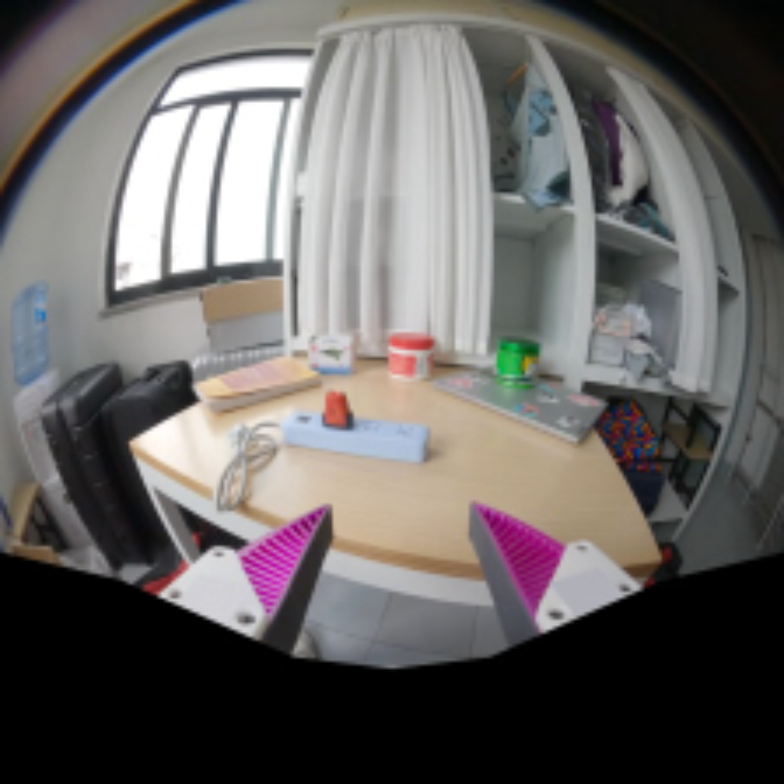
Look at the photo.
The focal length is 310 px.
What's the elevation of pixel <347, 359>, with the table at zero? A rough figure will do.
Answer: 4 cm
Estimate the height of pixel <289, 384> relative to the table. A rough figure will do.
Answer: 2 cm
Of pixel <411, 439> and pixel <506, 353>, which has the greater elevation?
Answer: pixel <506, 353>
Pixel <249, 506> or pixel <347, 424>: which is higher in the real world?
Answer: pixel <347, 424>
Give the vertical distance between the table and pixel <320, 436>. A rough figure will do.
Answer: 2 cm
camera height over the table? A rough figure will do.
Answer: 21 cm
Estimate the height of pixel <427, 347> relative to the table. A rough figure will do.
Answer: 7 cm
